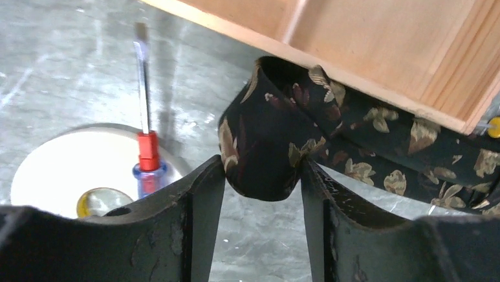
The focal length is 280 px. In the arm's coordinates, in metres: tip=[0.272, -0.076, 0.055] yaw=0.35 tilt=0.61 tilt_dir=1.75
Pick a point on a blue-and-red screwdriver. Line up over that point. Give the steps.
Blue-and-red screwdriver: pixel (151, 168)
Where the gripper would land: (262, 160)
Gap right in the picture: about -0.065 m
Gap up in the picture: about -0.012 m
Picture right, in the arm's axes = (cos(yaw), sin(yaw)) = (cos(0.35), sin(0.35)) = (0.939, 0.343)
Picture up, in the arm's axes = (-sin(yaw), cos(yaw)) = (-0.343, 0.939)
Move = gap right * picture right + gap up * picture up = -0.065 * (0.939, 0.343) + (-0.012) * (-0.343, 0.939) = (-0.057, -0.034) m
Goal = tip + move = (0.272, -0.076) + (-0.057, -0.034) = (0.215, -0.110) m
Length of the move = sqrt((-0.057)^2 + (-0.034)^2) = 0.066 m
Already lined up (within 0.02 m)? 0.066 >= 0.02, so no
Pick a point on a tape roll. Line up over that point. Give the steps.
Tape roll: pixel (85, 162)
Where the gripper would land: (262, 160)
Gap right in the picture: about -0.113 m
Gap up in the picture: about -0.014 m
Picture right, in the arm's axes = (cos(yaw), sin(yaw)) = (cos(0.35), sin(0.35)) = (0.939, 0.343)
Picture up, in the arm's axes = (-sin(yaw), cos(yaw)) = (-0.343, 0.939)
Move = gap right * picture right + gap up * picture up = -0.113 * (0.939, 0.343) + (-0.014) * (-0.343, 0.939) = (-0.101, -0.052) m
Goal = tip + move = (0.272, -0.076) + (-0.101, -0.052) = (0.171, -0.128) m
Length of the move = sqrt((-0.101)^2 + (-0.052)^2) = 0.114 m
Already lined up (within 0.02 m)? 0.114 >= 0.02, so no
